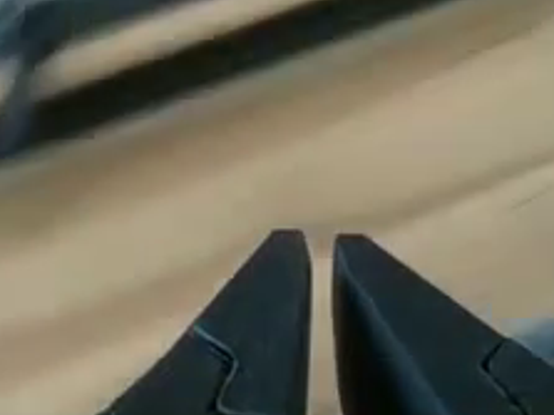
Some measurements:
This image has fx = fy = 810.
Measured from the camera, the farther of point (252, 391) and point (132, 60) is point (132, 60).
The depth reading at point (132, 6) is 0.39 m.
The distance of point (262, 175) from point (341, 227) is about 0.04 m.
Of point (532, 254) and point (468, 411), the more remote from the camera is point (532, 254).
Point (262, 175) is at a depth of 0.38 m.
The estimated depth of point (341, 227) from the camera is 0.38 m.
